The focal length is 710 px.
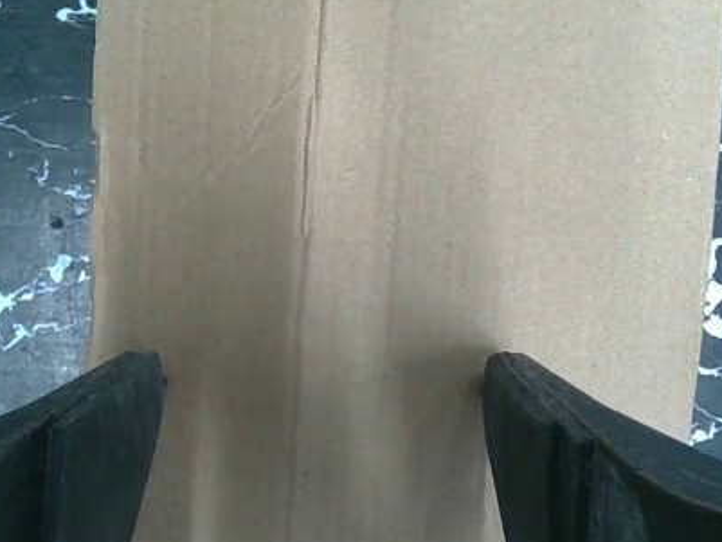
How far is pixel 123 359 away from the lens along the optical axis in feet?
0.45

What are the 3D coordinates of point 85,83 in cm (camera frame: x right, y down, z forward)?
(-7.4, -5.0, 19.0)

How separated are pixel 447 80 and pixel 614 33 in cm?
3.9

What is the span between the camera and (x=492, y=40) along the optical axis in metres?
0.15

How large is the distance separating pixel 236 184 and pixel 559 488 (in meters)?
0.09

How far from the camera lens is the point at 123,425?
0.13 m

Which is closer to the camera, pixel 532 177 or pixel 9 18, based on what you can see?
pixel 532 177

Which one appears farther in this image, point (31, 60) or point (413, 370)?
point (31, 60)

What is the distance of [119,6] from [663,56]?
11.9 centimetres

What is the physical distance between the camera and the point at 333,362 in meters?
0.15

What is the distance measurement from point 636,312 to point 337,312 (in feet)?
0.22

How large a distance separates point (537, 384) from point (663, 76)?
0.269ft

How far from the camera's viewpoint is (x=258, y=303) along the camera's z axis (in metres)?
0.15

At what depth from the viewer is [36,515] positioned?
0.299 feet

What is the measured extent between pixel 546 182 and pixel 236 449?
8.8cm

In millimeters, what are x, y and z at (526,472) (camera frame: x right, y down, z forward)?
(29, 35, 121)

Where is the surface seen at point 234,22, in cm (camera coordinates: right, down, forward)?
(-2.6, -5.2, 14.9)

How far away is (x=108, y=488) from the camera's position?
11.8 cm

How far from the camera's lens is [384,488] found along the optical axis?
0.15m

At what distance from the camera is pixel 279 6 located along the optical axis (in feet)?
0.49

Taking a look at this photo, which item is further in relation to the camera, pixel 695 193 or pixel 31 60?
pixel 31 60
